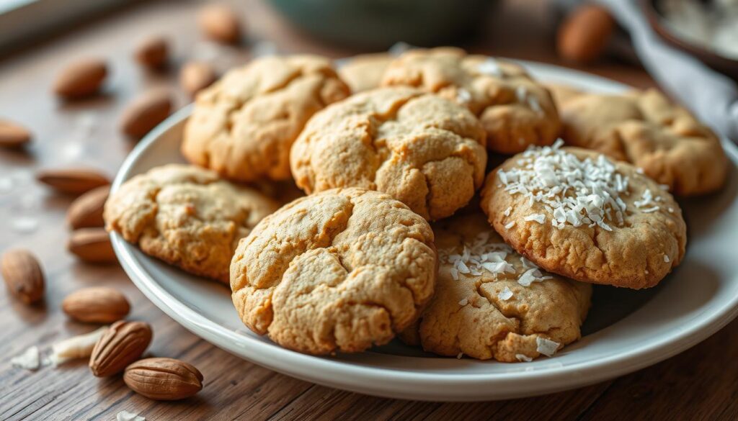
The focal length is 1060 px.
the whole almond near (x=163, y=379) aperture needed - 0.012 m.
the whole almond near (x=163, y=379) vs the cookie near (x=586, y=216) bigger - The cookie.
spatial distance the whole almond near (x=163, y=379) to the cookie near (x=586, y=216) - 0.130 m.
